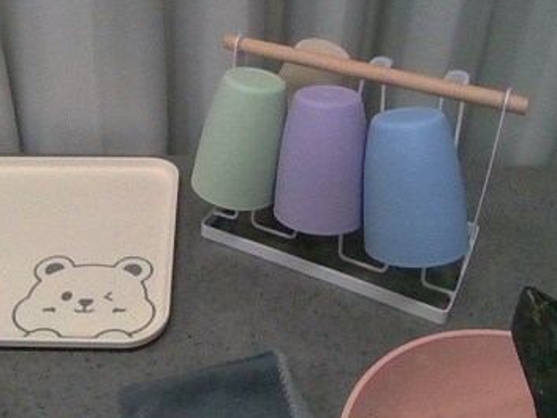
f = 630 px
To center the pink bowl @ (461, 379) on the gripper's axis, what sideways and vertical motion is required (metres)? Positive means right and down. (0.153, 0.229)
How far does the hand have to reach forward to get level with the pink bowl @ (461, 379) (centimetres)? 18.3
